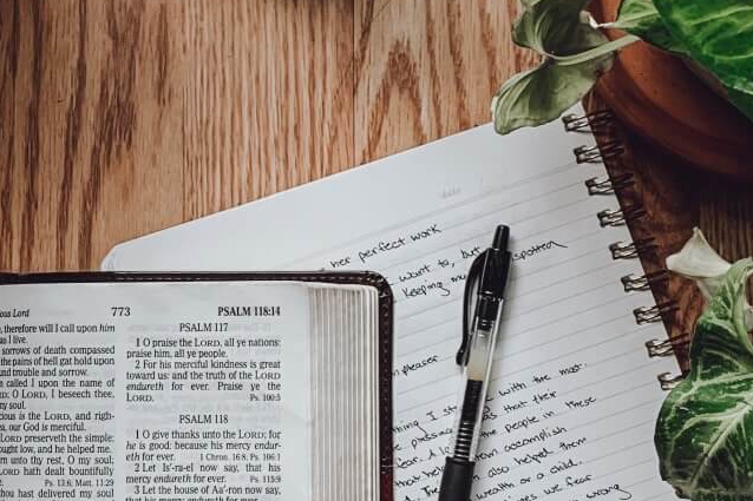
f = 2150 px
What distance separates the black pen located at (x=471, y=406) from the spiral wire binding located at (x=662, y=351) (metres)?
0.075 m.

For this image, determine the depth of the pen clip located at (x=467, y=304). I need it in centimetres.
80.5 cm.

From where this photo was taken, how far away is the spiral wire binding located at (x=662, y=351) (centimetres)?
80.5 cm.

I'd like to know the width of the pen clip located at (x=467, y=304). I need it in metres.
0.004 m.

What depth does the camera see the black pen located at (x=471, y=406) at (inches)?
31.5 in.

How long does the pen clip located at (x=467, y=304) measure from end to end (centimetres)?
4.3 cm.

